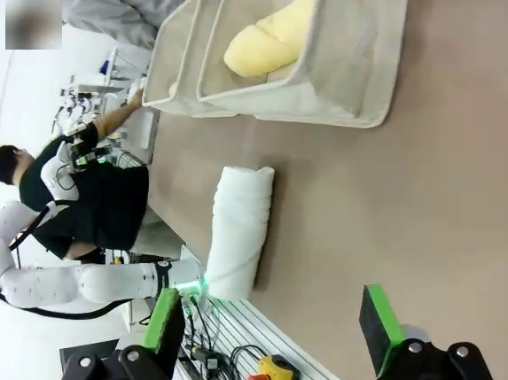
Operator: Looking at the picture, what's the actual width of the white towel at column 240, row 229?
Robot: About 83 millimetres
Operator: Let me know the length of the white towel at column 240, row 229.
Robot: About 205 millimetres
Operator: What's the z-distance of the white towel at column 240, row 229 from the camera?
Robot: About 470 millimetres
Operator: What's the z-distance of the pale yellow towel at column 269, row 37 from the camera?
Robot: About 404 millimetres
